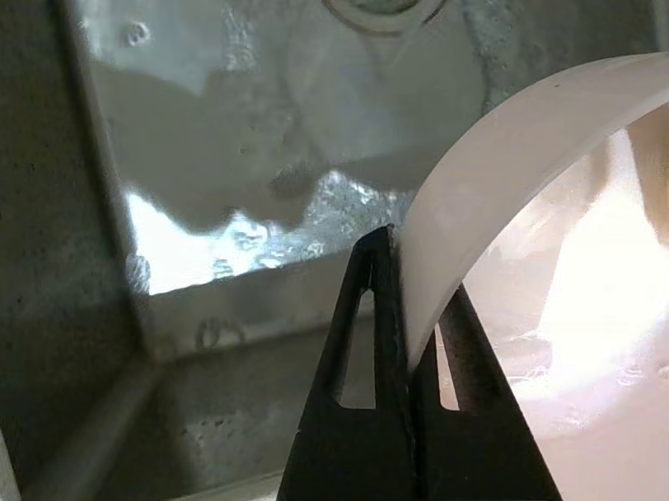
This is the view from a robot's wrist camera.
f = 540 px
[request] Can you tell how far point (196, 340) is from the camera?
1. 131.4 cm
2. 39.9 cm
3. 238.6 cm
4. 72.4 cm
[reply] 2. 39.9 cm
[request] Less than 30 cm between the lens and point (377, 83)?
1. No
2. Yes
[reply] 1. No
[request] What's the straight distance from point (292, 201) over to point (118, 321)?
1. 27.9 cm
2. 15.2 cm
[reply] 2. 15.2 cm
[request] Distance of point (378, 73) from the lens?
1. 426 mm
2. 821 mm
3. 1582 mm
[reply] 1. 426 mm
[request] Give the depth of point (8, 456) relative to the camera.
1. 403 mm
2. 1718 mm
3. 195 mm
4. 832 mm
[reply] 3. 195 mm
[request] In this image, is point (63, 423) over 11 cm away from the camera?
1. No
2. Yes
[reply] 2. Yes
